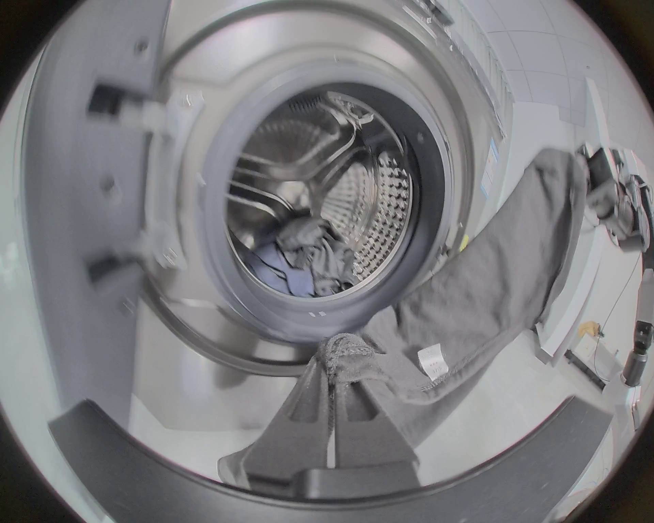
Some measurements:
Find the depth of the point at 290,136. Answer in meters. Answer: ~0.362 meters
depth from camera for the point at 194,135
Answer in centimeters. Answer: ~9.0 centimeters
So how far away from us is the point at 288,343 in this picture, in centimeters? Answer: ~21.1 centimeters
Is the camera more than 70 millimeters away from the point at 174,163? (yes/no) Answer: Yes
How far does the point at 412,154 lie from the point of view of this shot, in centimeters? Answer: ~22.7 centimeters
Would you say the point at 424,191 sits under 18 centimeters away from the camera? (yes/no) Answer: No
